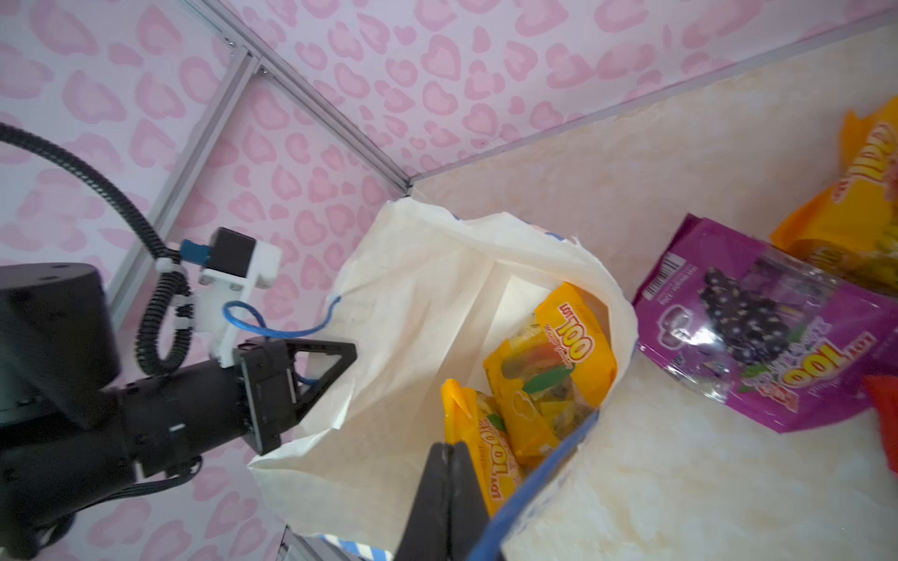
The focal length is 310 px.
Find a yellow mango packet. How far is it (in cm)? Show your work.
Pixel: (550, 369)
Edge pixels: (513, 336), (591, 413)
Span in the image = √((591 − 513)² + (413 − 336)²) = 110 px
Actual span ≈ 11.6 cm
Depth = focal length × actual span ÷ span in the image = 310 × 11.6 ÷ 110 = 32.7 cm
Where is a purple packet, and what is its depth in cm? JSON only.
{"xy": [771, 335], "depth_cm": 25.5}
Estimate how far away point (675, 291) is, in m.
0.292
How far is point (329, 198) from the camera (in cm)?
71.6
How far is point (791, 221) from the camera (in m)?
0.276
